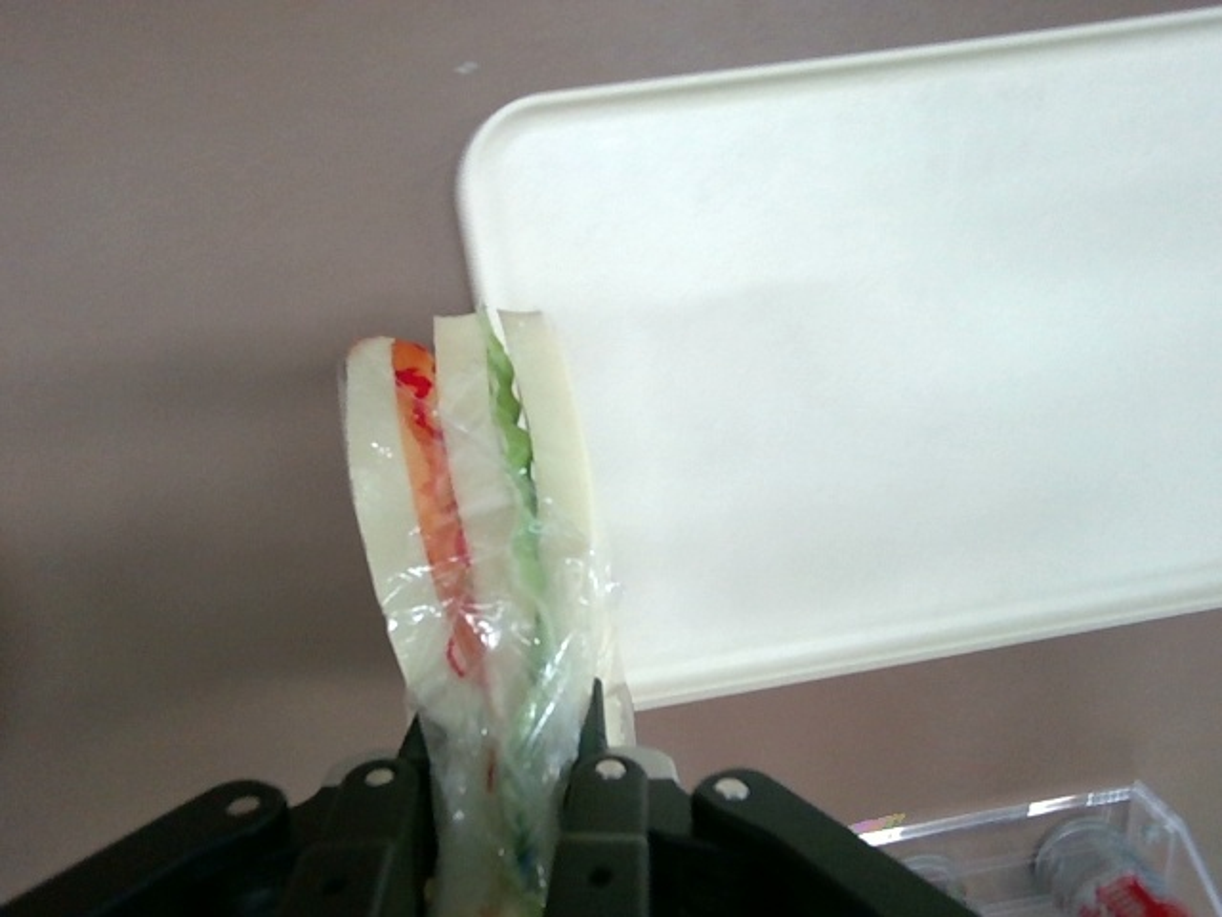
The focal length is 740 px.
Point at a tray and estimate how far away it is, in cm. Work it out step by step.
Location: (919, 346)
Endpoints: (834, 59), (911, 662)
Size in the image = sqrt((911 - 834)^2 + (662 - 59)^2) = 608 px
Physical size ≈ 27.9 cm
Depth = focal length * physical size / size in the image = 740 * 27.9 / 608 = 34.0 cm
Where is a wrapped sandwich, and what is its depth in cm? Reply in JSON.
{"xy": [466, 516], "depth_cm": 12.7}
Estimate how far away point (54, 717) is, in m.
0.339
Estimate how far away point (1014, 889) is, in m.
0.436
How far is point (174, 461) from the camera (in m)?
0.307
